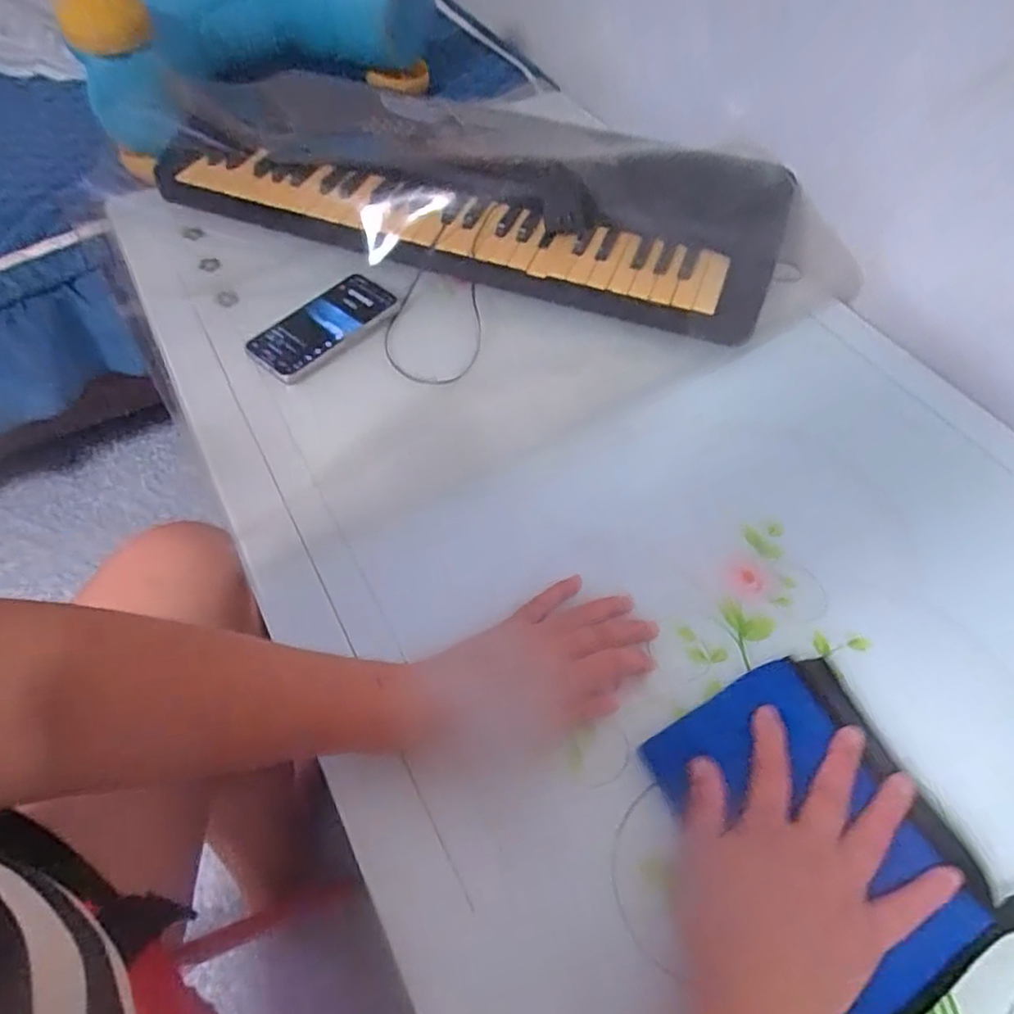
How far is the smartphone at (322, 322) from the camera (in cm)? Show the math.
Edge pixels: (263, 367), (386, 289)
Real span parallel to the image plane: about 15.3 cm
Span in pixels = sqrt((386 - 263)^2 + (367 - 289)^2) = 146 px
Focal length: about 640 px
Depth = focal length * real span / span in pixels = 640 * 15.3 / 146 = 67.1 cm
